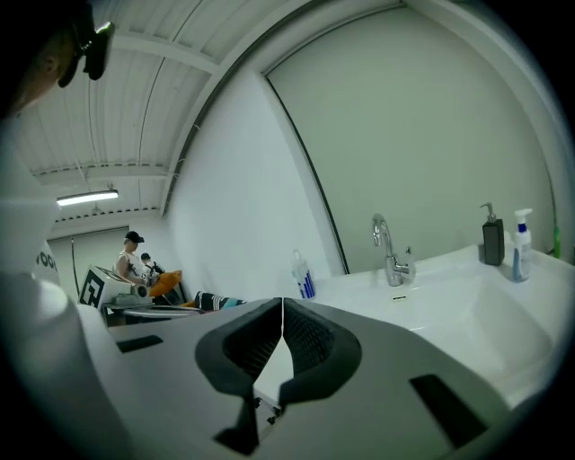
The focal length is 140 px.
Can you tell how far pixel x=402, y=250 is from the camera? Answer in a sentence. Pixel x=402, y=250 is at a depth of 0.542 m.
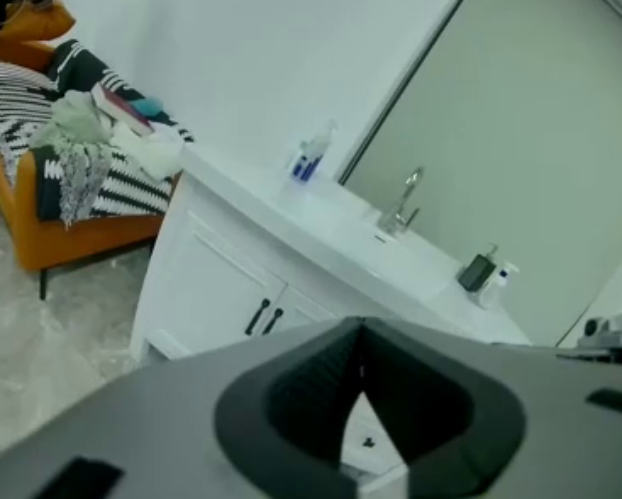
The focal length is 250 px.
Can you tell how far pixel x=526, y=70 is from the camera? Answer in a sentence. Pixel x=526, y=70 is at a depth of 0.701 m.
